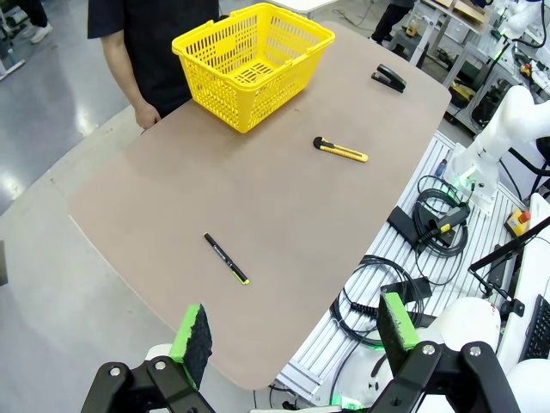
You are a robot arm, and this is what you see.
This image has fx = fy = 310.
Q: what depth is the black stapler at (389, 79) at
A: 36.3in.
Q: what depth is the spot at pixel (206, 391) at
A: 47.5in.
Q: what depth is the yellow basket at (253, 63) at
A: 34.7in.
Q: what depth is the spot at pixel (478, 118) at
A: 82.2in.
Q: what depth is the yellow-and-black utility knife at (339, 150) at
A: 30.1in.
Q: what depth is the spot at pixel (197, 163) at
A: 27.8in.
